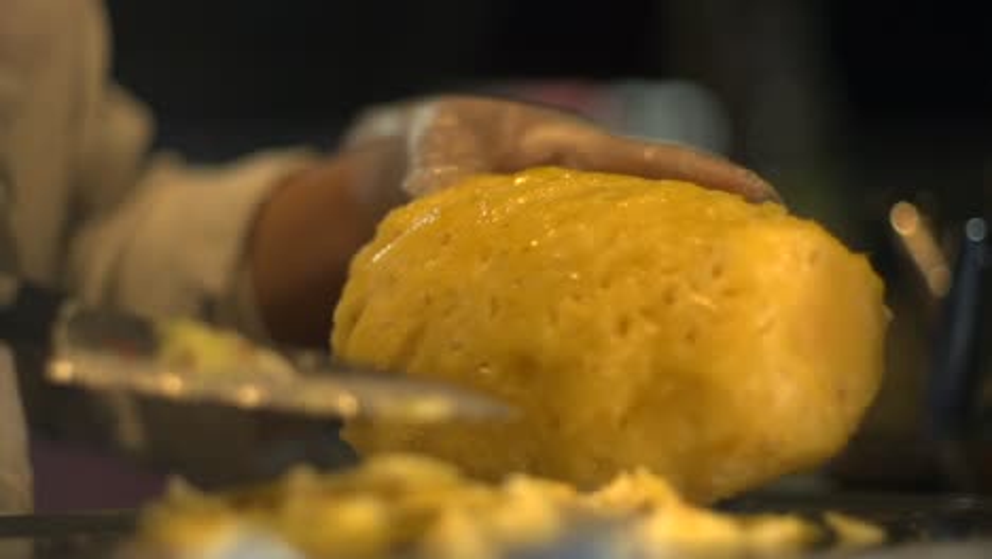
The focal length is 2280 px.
How far is the peeled yellow pineapple from where the picture was taken?
=> 66.6 cm
Need depth of pixel (575,377) from the camera.
=> 66.8 cm
I want to know how far pixel (450,327) is from the camera.
=> 68.5 cm
Give the depth of pixel (791,445) relative to the camera.
=> 66.9 cm
What is the depth value of pixel (630,212)?
=> 68.3 cm
